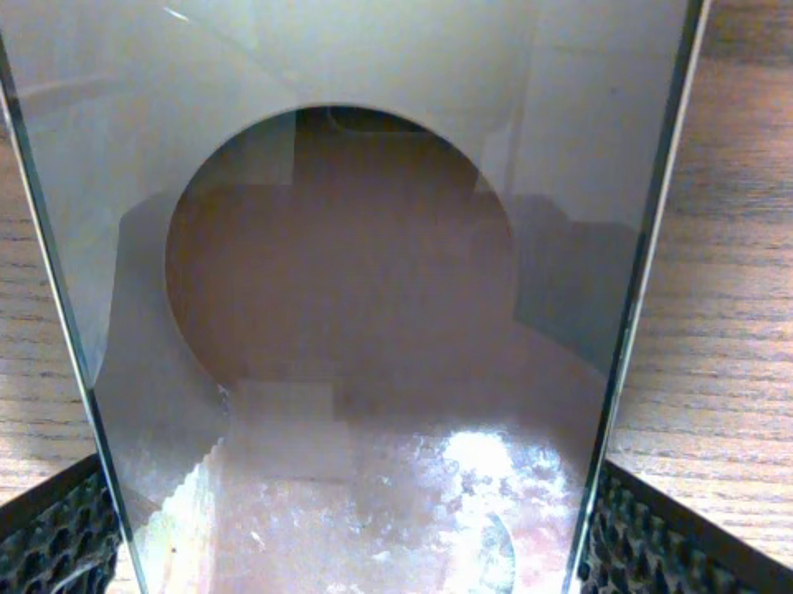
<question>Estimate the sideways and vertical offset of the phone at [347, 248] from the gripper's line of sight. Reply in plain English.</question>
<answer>You point straight at the phone at [347, 248] after moving 0.0 inches to the right and 1.8 inches up.</answer>
